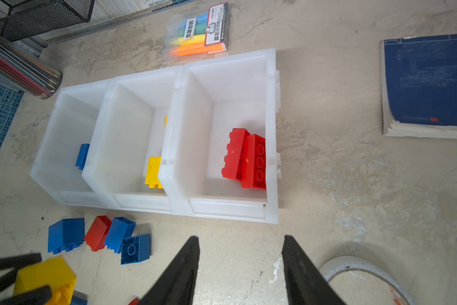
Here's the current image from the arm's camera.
**Would a small leftward shift of the gripper, as seen by the wrist camera, take it away from or toward the red lego near <95, 236>?**
toward

**In a list sorted by increasing x-coordinate, would an object exactly at the image centre come after or before the dark blue lego near <122, 227>?**
after

